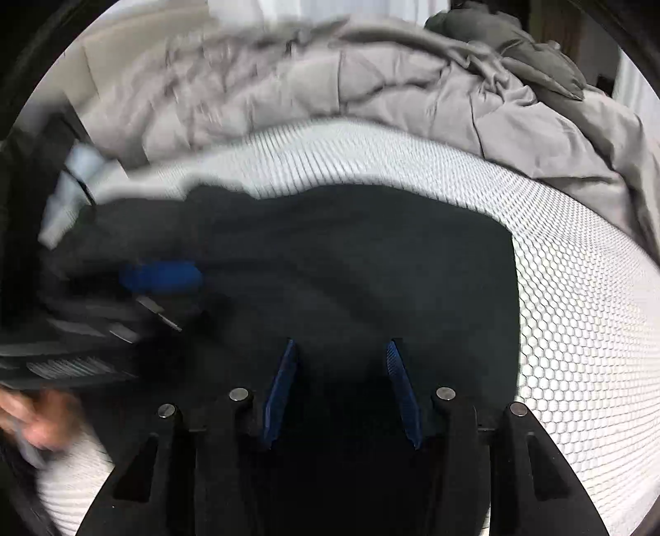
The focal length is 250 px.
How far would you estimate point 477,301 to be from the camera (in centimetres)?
14.5

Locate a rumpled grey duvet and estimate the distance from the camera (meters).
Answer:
[413,95], 0.319 meters

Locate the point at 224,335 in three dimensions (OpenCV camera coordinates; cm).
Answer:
(-6.7, 3.3, 13.7)

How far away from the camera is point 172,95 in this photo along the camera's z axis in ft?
1.21

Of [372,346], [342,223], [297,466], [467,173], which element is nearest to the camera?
[297,466]

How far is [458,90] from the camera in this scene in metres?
0.29

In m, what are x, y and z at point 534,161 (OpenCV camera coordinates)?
(0.284, -0.171, 0.250)

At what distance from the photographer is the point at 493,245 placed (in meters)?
0.18

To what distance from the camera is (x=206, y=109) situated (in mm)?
352

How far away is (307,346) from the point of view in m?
0.13

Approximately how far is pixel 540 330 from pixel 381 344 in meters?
0.12

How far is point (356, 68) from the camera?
323 millimetres

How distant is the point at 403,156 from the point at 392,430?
0.971ft

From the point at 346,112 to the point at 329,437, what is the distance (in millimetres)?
455

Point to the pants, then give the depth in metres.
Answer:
(371, 256), 0.168 metres

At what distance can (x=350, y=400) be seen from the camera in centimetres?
11.6

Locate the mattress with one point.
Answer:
(578, 289)

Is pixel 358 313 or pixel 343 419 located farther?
pixel 358 313

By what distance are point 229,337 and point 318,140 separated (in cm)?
30.1

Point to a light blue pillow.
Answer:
(78, 165)

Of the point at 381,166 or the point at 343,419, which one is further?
the point at 381,166
